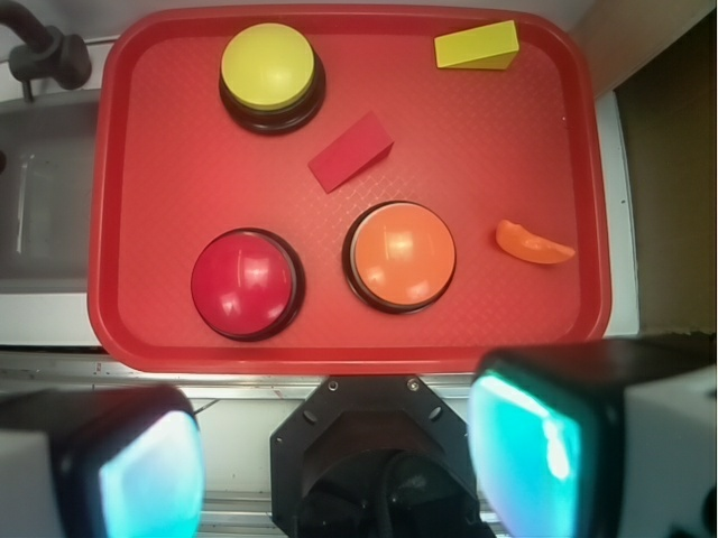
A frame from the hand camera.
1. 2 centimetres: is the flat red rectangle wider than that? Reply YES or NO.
YES
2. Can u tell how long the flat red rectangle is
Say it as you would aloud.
Six centimetres
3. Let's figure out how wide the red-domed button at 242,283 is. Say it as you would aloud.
Seven centimetres
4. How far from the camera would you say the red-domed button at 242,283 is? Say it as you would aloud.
Twenty-six centimetres
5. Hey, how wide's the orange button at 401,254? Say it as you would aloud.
Seven centimetres
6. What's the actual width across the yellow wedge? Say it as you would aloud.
Three centimetres
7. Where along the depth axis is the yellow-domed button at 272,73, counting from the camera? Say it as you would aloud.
Twenty-seven centimetres
